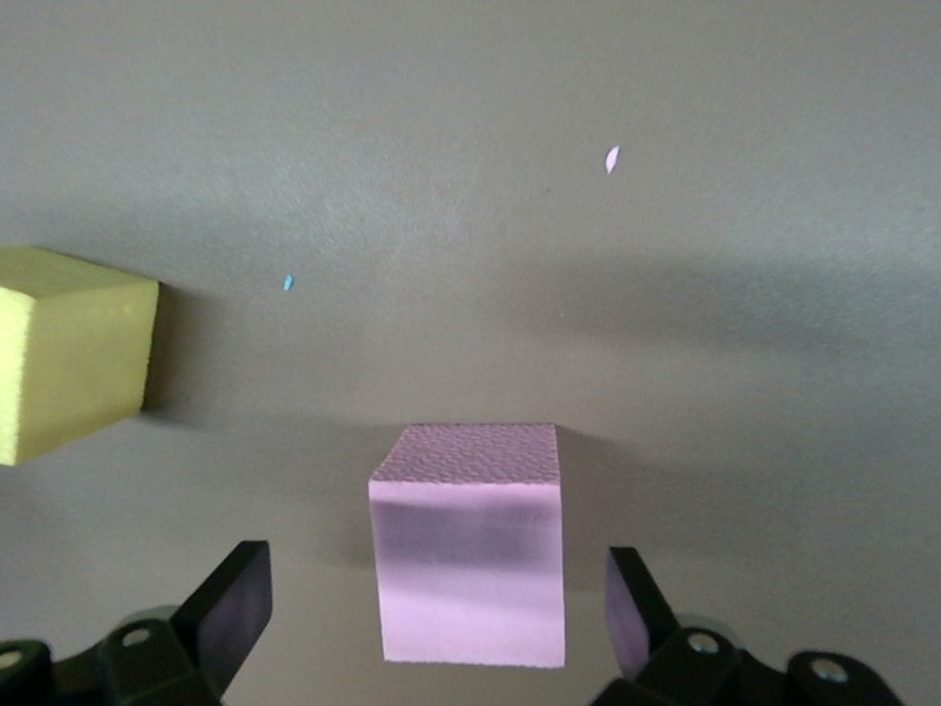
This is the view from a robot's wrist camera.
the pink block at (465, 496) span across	6 cm
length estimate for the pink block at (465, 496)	8 cm
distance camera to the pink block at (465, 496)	18 cm
